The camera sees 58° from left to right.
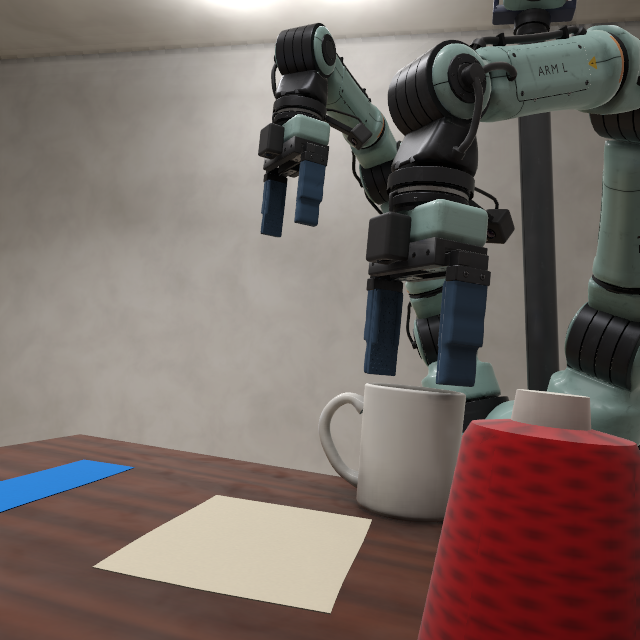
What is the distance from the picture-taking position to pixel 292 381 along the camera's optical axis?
298.3cm

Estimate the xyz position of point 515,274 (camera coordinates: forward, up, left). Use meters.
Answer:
(2.720, 0.216, -0.930)

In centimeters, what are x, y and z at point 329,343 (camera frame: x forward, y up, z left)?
(294.5, -12.1, -4.9)

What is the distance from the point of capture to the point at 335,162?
301.7 centimetres

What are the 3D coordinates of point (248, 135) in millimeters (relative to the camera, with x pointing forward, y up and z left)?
(3172, 1024, 397)

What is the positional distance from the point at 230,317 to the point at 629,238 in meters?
2.583

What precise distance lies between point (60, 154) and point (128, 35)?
829 mm

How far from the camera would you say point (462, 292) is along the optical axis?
401mm

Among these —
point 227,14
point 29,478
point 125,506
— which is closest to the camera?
point 125,506

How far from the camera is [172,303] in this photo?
10.555 ft

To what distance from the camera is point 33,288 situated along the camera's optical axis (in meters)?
3.491

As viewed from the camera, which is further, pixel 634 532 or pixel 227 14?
pixel 227 14

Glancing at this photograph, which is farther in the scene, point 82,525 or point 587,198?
point 587,198

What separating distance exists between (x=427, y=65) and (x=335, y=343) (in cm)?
252.3

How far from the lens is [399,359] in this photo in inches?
111.75

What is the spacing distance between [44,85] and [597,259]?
3.815 metres

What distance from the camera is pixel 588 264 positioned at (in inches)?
103.71

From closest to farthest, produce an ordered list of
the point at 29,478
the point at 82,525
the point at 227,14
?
1. the point at 82,525
2. the point at 29,478
3. the point at 227,14

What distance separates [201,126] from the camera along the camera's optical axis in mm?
3260

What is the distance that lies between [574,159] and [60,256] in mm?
2893

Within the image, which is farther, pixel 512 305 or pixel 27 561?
pixel 512 305

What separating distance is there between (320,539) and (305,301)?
8.710 ft

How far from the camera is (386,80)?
2977 millimetres
